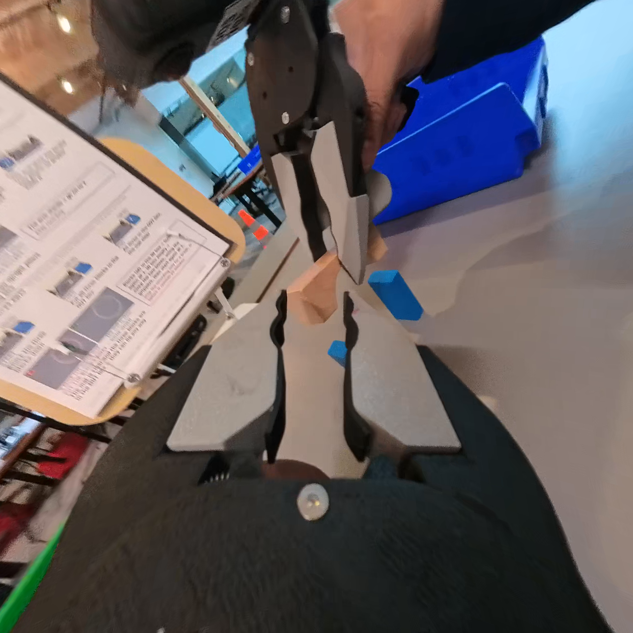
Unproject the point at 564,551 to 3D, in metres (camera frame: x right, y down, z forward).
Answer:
(0.044, 0.042, 0.047)

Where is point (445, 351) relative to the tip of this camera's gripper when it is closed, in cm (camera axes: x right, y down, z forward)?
(11.3, 4.5, 7.8)

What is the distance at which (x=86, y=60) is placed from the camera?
4.437m

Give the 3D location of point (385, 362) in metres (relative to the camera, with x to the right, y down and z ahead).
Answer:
(0.023, 0.015, 0.087)

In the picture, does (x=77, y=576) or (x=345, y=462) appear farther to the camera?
(x=345, y=462)

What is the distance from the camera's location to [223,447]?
0.063 metres

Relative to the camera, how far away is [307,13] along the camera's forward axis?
0.127 meters

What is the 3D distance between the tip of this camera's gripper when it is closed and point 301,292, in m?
0.023

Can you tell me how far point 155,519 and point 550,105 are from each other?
53.1cm

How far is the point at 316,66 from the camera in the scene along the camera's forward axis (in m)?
0.133

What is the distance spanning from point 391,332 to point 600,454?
0.482ft

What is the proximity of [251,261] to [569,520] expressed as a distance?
3.628 meters

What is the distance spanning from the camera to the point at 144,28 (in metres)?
0.101

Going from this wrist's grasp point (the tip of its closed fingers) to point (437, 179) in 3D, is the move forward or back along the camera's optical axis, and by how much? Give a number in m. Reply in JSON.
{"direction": "forward", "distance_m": 0.176}

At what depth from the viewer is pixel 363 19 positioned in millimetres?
149

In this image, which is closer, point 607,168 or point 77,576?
point 77,576

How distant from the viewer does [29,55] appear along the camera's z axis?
3596mm

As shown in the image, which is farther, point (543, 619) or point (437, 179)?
point (437, 179)

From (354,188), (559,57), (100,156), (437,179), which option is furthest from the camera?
(559,57)

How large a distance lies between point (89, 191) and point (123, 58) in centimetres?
31.8

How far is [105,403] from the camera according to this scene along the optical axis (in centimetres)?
31.9

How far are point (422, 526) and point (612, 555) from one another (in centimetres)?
15.7

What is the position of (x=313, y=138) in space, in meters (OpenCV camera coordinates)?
(-0.002, -0.116, 0.173)

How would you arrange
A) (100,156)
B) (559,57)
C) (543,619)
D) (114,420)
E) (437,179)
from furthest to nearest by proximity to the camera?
(114,420), (559,57), (100,156), (437,179), (543,619)

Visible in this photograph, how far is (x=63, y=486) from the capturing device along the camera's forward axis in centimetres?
282.2

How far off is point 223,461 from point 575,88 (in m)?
0.534

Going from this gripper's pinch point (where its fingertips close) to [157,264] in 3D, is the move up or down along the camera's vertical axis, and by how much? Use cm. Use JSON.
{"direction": "up", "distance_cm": 5.8}
